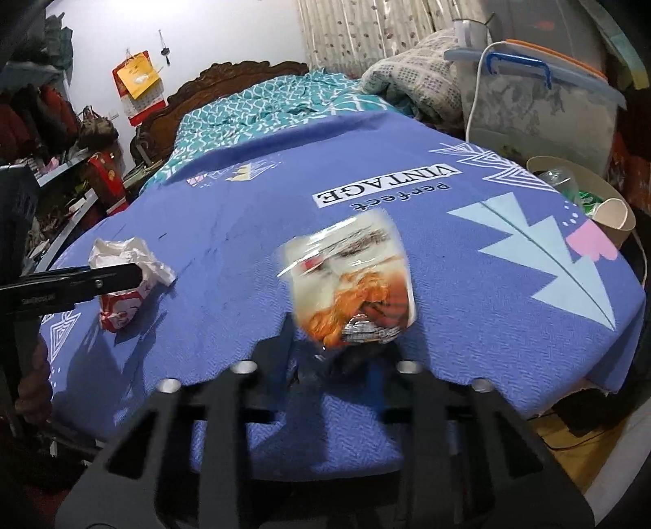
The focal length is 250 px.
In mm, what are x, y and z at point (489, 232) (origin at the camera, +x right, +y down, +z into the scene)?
(127, -22, 163)

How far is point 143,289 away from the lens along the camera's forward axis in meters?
0.17

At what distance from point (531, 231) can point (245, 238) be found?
0.825 ft

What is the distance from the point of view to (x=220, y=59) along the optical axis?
156.5cm

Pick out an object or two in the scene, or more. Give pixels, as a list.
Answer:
- tan bin (536, 162)
- paper cup (614, 219)

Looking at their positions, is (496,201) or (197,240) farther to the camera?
(197,240)

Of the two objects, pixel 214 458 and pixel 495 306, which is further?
pixel 495 306

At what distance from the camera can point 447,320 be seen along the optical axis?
0.12 metres

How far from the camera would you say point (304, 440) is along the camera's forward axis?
0.09m

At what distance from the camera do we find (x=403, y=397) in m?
0.07

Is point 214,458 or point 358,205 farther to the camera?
point 358,205

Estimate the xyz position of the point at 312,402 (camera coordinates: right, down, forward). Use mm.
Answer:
(-6, 66, 104)

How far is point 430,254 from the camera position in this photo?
0.528 ft

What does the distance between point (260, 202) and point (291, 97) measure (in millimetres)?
1693

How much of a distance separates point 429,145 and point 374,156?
10.2 centimetres

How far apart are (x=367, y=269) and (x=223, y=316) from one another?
109mm

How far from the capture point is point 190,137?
1.08 m

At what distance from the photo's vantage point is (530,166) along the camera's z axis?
274 millimetres
